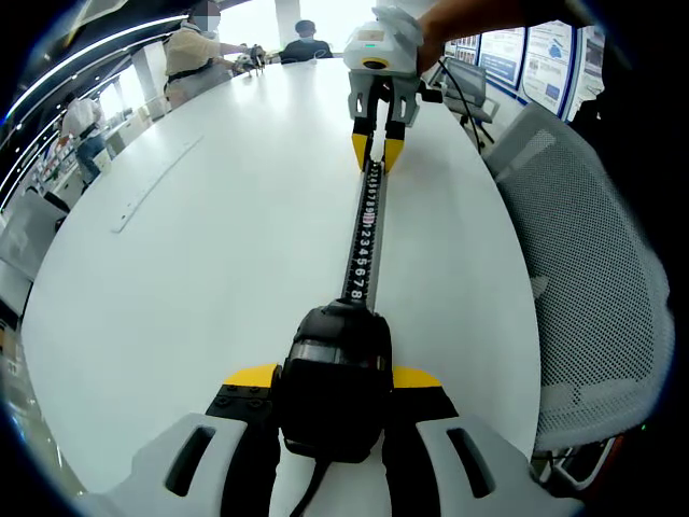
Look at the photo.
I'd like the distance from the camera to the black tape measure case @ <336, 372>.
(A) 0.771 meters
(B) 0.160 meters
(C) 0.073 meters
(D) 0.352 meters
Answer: C
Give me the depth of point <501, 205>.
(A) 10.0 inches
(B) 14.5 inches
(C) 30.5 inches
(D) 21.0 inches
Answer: A
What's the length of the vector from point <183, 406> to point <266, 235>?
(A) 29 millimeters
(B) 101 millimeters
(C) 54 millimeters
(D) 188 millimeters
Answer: D
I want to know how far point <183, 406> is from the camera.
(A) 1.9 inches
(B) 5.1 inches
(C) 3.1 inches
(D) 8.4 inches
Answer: B
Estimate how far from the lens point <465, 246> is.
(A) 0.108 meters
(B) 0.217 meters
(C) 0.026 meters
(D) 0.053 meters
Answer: B
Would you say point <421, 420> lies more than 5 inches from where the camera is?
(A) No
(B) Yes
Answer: A
